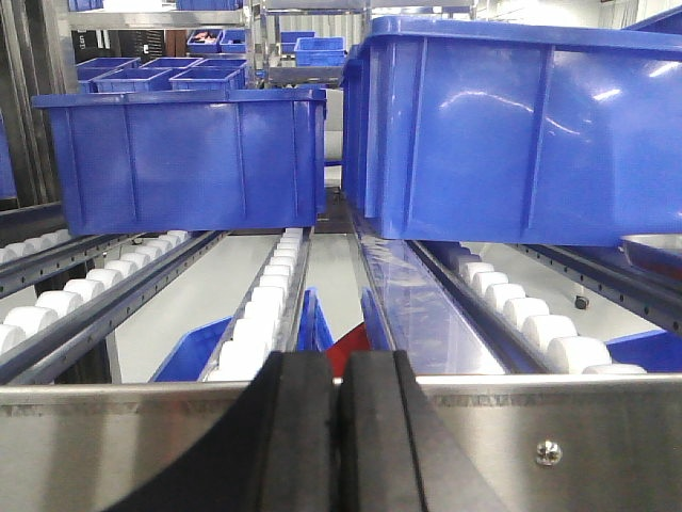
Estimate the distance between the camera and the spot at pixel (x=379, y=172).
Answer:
18.1 in.
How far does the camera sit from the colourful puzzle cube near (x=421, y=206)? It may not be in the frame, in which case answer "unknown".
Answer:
unknown
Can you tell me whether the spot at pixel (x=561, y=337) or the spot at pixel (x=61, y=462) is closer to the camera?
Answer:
The spot at pixel (x=61, y=462).
